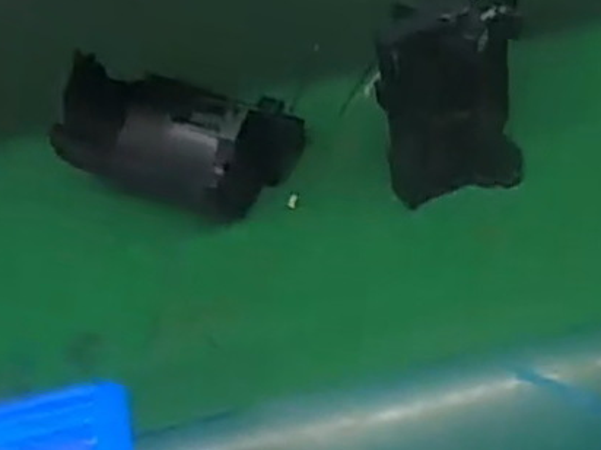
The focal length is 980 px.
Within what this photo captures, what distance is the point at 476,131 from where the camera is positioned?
346 mm

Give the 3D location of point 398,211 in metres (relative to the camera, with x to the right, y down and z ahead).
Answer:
(0.034, -0.005, 0.340)

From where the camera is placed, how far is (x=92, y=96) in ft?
1.162

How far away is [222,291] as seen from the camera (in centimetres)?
33.5

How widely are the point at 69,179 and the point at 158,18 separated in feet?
0.713

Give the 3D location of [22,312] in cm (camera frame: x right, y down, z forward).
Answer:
(-9.0, 2.9, 33.7)

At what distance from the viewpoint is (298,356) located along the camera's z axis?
31.0cm

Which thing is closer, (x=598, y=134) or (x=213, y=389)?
(x=213, y=389)

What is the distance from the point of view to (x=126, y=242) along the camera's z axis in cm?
35.0

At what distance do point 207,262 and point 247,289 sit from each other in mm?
19

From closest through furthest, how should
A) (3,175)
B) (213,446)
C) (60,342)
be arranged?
(213,446) < (60,342) < (3,175)

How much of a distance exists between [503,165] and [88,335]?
0.152 meters

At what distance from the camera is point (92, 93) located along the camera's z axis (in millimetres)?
354

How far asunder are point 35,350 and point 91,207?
0.058 metres

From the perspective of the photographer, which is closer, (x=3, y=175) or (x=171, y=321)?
(x=171, y=321)

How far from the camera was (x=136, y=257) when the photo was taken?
347mm

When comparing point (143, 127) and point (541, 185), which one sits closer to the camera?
point (541, 185)

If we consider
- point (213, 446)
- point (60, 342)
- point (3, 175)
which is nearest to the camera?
point (213, 446)

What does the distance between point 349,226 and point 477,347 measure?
0.066m

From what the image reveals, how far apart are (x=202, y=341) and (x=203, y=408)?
29 millimetres

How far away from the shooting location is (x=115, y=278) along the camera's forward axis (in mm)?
342

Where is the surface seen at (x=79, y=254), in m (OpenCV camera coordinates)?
(-0.074, 0.010, 0.349)

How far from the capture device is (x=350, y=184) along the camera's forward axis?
35.0 cm
